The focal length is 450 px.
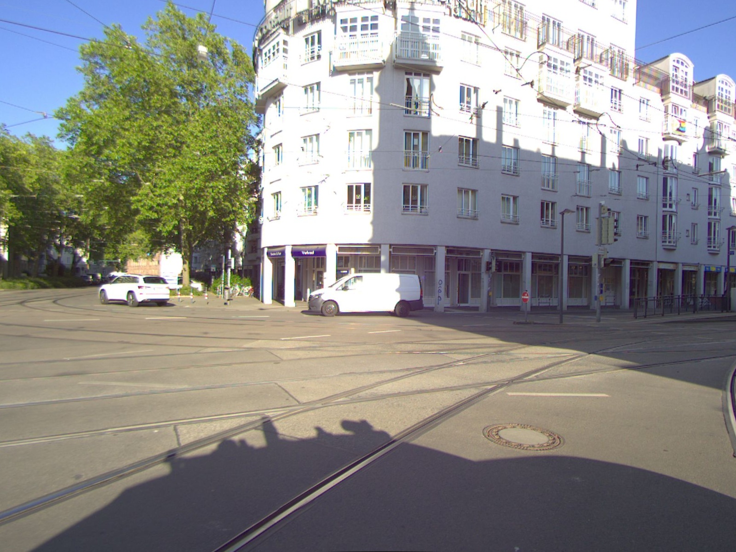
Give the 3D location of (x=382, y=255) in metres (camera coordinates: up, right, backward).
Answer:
(1.04, 0.78, -24.04)

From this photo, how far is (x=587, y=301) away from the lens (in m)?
30.3

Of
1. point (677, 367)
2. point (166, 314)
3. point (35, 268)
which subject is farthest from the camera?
point (35, 268)

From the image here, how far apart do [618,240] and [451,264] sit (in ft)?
42.7

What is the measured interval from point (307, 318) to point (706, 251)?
3976 centimetres

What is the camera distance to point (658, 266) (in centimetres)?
3893

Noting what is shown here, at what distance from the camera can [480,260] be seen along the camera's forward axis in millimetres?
25603

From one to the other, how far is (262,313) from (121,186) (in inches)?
1789

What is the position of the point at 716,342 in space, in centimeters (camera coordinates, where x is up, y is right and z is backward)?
(-145, 794, -999)

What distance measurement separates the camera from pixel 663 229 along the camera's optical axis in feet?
110

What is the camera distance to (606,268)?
1402 inches

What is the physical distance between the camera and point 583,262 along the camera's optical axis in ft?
112

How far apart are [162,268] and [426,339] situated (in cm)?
1951

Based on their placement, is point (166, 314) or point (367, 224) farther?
point (367, 224)

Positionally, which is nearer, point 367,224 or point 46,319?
point 46,319

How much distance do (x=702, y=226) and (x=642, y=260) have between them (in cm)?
546

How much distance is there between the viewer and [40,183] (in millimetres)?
58747

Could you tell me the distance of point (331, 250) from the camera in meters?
24.7

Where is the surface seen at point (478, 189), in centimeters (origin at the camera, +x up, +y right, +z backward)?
(467, 620, -2525)

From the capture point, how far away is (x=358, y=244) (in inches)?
1087

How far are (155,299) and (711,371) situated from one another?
1426 centimetres

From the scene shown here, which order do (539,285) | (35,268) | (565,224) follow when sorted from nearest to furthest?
(565,224) < (539,285) < (35,268)

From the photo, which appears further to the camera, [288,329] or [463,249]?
[463,249]
